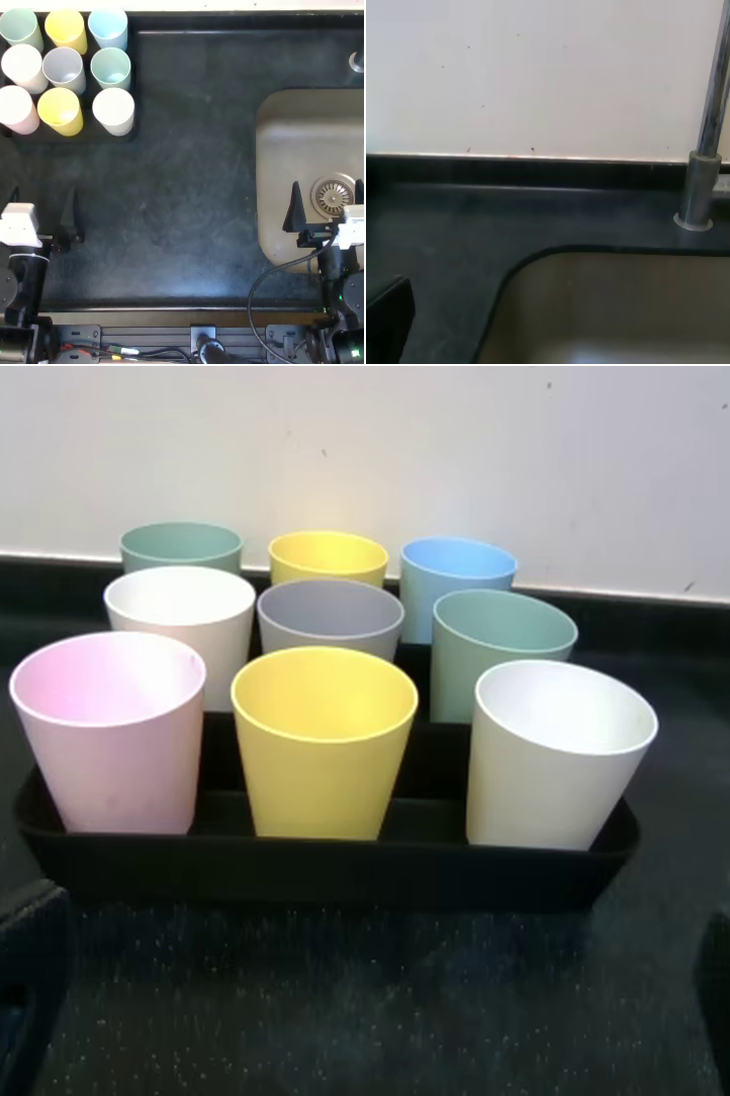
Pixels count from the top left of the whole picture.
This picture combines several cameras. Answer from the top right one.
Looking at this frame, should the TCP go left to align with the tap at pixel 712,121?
no

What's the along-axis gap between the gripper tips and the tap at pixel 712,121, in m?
I'd say 0.284 meters.

